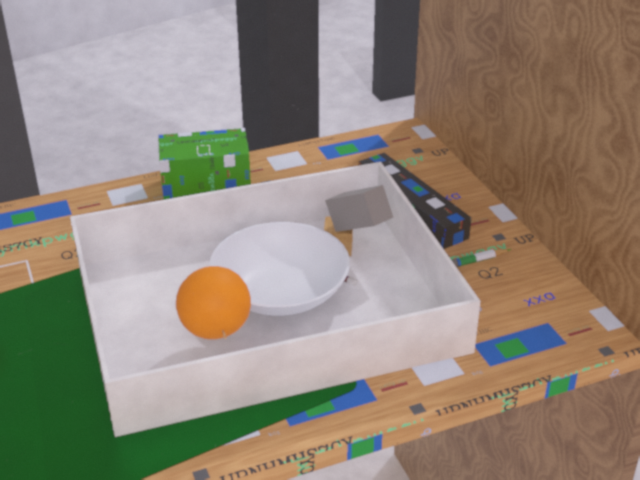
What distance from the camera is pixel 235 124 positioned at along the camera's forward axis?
311.5 cm

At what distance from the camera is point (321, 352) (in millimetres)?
1028

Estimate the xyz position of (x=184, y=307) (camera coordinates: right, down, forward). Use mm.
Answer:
(-143, 71, 1043)

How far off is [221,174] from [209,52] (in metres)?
2.301

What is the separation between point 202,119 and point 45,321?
80.69 inches

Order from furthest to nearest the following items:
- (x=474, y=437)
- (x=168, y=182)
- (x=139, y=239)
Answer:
(x=474, y=437)
(x=168, y=182)
(x=139, y=239)

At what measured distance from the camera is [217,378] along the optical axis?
1.003 metres

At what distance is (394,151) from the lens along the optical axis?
4.790ft

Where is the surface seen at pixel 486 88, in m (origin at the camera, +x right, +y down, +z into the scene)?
(0.222, -0.202, 1.318)

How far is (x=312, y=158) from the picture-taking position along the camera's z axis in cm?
144.5

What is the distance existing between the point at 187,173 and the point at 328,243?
0.779 ft

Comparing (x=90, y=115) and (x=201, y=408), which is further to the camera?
(x=90, y=115)

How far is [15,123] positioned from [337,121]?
103.0 centimetres

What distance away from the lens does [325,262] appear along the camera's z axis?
120.4 cm

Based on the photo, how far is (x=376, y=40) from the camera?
3141 mm

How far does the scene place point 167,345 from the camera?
1.111 metres

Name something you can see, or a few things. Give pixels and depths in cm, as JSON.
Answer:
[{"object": "box", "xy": [203, 162], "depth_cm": 131.3}, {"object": "pencil", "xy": [478, 257], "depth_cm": 123.5}]

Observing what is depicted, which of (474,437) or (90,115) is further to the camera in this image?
(90,115)
